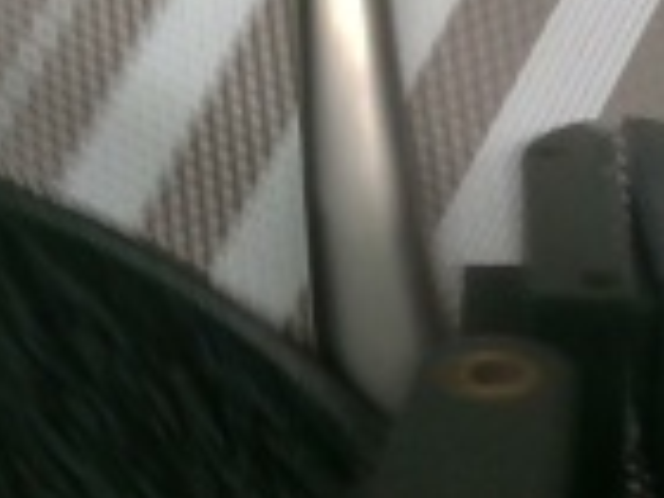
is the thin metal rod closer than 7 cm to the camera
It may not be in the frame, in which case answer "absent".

No

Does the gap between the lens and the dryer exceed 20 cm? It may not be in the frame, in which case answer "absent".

absent

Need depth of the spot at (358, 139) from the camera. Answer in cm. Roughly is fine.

13 cm

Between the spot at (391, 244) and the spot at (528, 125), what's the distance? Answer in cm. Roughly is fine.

2 cm

